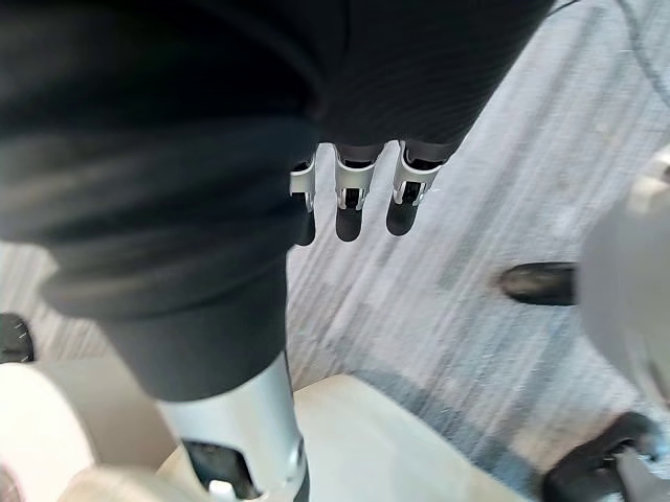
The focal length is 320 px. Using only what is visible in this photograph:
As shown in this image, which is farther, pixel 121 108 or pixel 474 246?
pixel 474 246

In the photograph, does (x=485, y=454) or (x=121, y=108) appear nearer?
(x=121, y=108)

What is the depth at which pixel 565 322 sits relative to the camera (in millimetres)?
485

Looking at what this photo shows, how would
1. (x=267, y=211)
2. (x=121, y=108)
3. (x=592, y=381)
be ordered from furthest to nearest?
(x=592, y=381), (x=267, y=211), (x=121, y=108)

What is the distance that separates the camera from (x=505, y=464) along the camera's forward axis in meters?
0.499

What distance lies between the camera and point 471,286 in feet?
1.769

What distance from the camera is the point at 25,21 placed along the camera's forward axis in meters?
0.034

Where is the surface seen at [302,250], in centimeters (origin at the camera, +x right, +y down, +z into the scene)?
(-5.5, -2.8, 66.5)

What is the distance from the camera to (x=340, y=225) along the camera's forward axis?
0.186 m

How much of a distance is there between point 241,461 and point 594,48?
73.2 cm

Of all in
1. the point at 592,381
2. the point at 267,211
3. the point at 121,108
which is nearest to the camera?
the point at 121,108

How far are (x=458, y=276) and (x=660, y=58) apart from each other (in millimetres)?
449

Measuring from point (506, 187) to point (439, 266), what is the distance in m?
0.169

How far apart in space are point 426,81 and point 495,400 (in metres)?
0.570

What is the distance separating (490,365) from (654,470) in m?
0.243

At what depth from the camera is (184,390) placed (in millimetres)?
69

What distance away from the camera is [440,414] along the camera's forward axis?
1.771 feet

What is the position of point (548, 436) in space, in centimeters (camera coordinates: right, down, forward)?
(33.4, 26.4, 48.2)

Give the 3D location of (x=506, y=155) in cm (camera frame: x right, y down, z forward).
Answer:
(30.0, -18.3, 53.6)

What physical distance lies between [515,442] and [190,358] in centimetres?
59.8

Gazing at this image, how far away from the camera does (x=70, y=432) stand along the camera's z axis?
1.680 ft

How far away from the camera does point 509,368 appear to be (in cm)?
50.8

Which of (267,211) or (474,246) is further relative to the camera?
(474,246)
